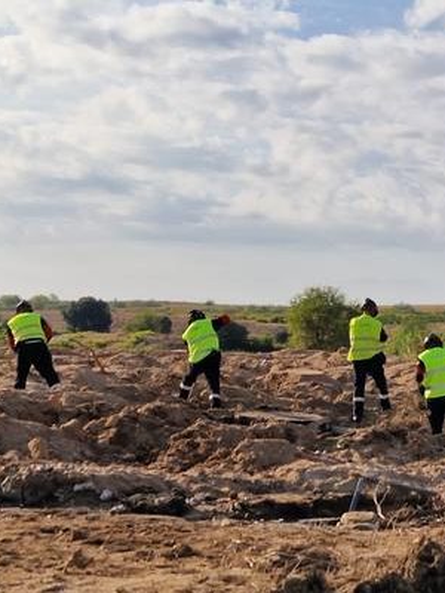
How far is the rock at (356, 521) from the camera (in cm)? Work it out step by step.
Edges: (338, 520), (379, 520)
Physical size ≈ 36.2 cm
Size in the image = 379 - 338 = 41 px
Focal length ≈ 1170 px
Distance from the camera = focal length × physical size / size in the image = 1170 × 36.2 / 41 = 1033.0 cm
